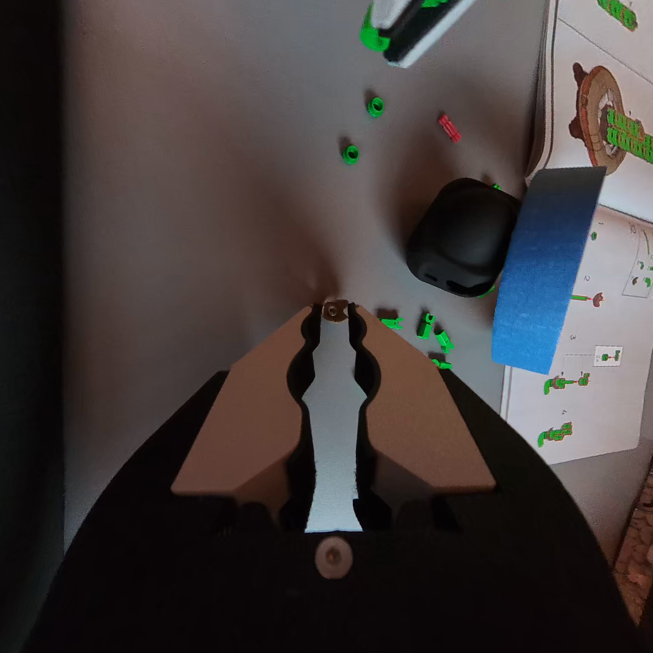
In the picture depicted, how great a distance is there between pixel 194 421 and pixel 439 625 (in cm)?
6.4

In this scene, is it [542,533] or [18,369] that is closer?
[542,533]

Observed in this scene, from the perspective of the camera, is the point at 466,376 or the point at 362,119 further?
the point at 466,376

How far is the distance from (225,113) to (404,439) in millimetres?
144

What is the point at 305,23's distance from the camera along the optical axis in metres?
0.145

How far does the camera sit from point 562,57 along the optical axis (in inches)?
7.82

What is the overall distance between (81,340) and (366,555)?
0.420ft

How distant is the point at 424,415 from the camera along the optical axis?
0.258 feet

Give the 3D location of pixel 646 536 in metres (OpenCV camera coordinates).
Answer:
(0.279, 0.183, 0.259)

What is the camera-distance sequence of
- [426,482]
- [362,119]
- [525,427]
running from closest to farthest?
[426,482] → [362,119] → [525,427]

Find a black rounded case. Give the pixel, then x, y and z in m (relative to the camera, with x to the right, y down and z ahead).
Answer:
(460, 239), at (0.059, -0.037, 0.138)

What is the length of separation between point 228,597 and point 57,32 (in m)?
0.170

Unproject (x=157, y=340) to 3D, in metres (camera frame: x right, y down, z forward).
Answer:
(-0.069, 0.006, 0.133)

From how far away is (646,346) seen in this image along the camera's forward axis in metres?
0.262

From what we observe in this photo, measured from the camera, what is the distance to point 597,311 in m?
0.233

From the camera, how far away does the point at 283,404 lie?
0.274ft

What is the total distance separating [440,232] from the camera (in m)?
0.142

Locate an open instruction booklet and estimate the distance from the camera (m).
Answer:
[616, 285], 0.233 m

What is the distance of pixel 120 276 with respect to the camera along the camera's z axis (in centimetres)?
12.8
